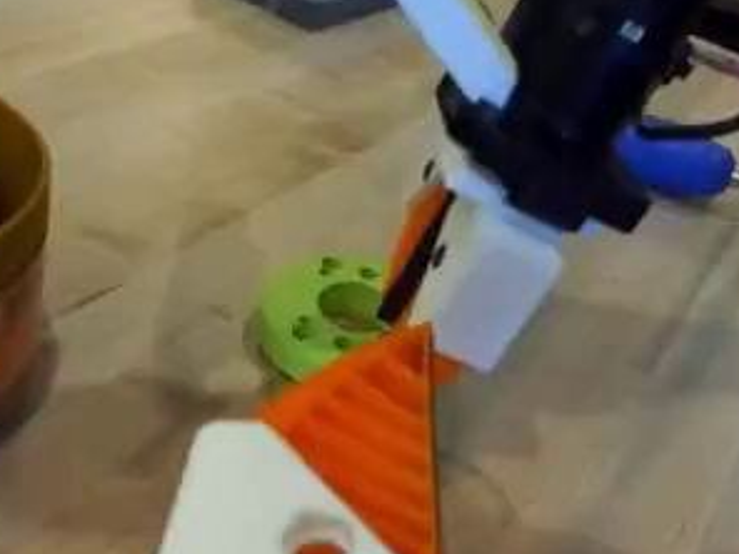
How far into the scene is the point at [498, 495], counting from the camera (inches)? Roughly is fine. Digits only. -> 15
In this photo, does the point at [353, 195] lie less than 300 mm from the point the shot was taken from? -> no
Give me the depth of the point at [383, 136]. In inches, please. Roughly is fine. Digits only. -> 24
